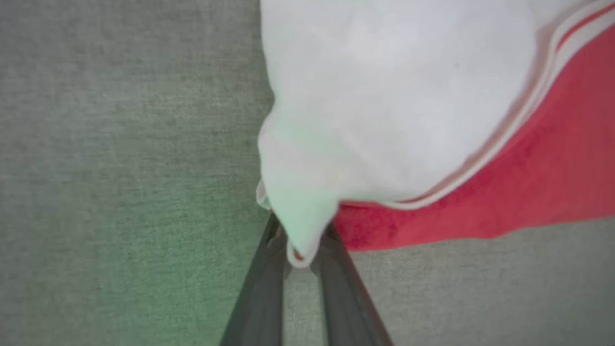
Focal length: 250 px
Tell me how far into the scene the surface at (529, 310) sits, measured from the camera. Give it in millimeters.
about 131 millimetres

What distance separates the surface at (309, 89) from the camera (millimeters)?
about 78 millimetres

What is the distance between the surface at (309, 89) and the surface at (529, 310), measured point to point (millimeters)?
about 167 millimetres

Looking at this photo, is the surface at (219, 310) or the surface at (158, 51) farther from where the picture was taken?
the surface at (219, 310)

please estimate depth for the surface at (33, 286)
Give it in millimeters.
about 84 millimetres

